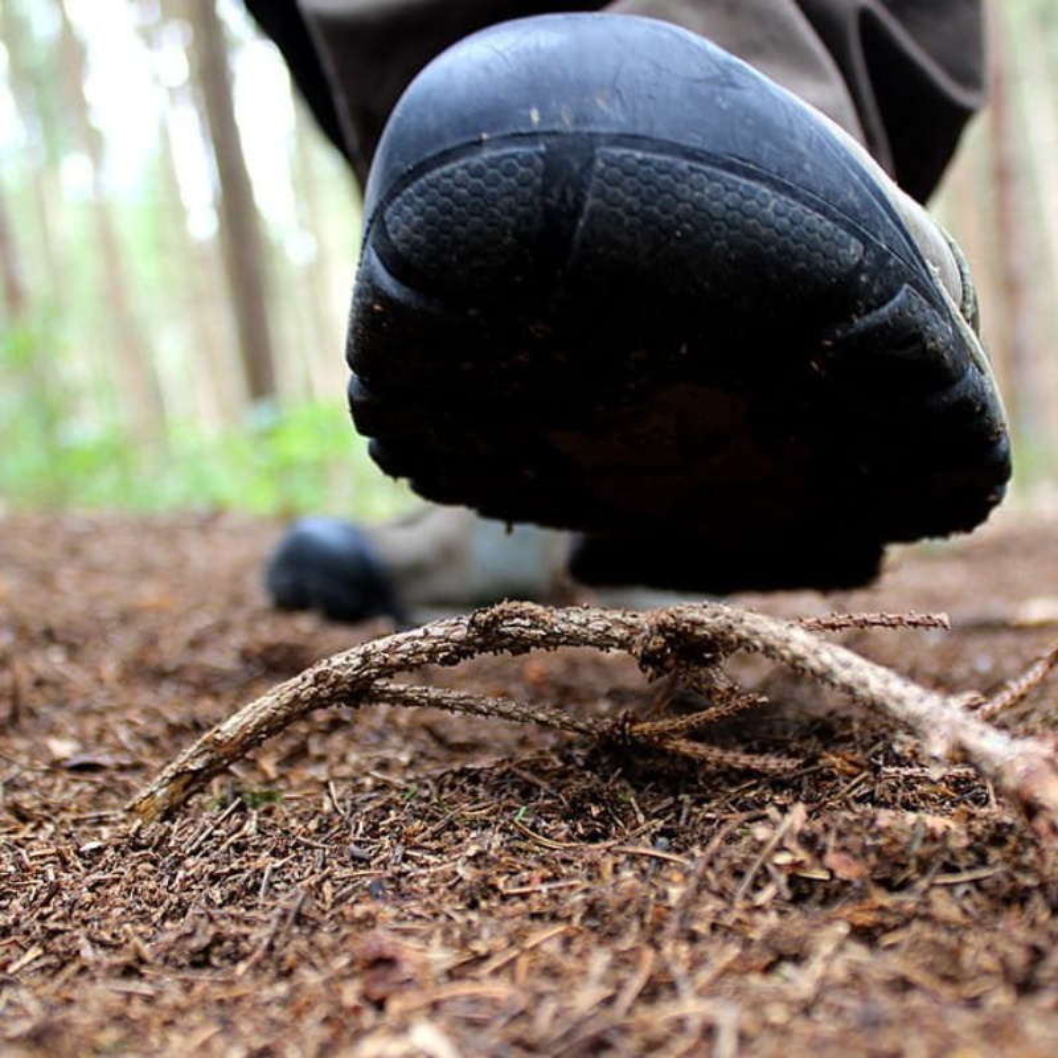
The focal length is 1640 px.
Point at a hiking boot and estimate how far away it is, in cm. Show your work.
Location: (665, 315)
Endpoints: (380, 151), (993, 500)
Apparent size = √((993 − 380)² + (500 − 151)²) = 705 px
Actual size ≈ 12.0 cm
Depth = focal length × actual size ÷ apparent size = 1640 × 12.0 ÷ 705 = 27.9 cm
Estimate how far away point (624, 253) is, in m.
0.28
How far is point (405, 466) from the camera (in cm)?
29.2
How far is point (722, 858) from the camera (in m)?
0.27
